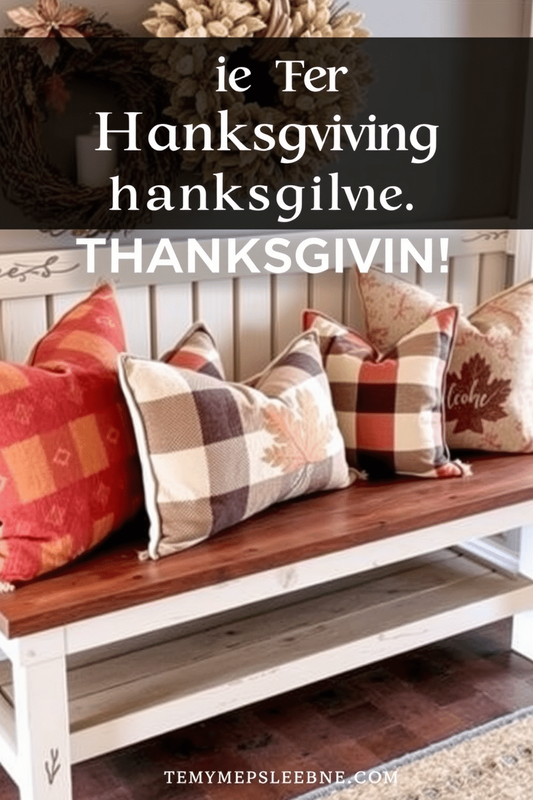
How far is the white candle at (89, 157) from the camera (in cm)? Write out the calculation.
Opposite edges: (94, 125), (94, 187)
True span ≈ 12.4 cm
Span in the image = 187 − 125 = 62 px
Focal length ≈ 1110 px
Depth = focal length × true span ÷ span in the image = 1110 × 12.4 ÷ 62 = 222.0 cm
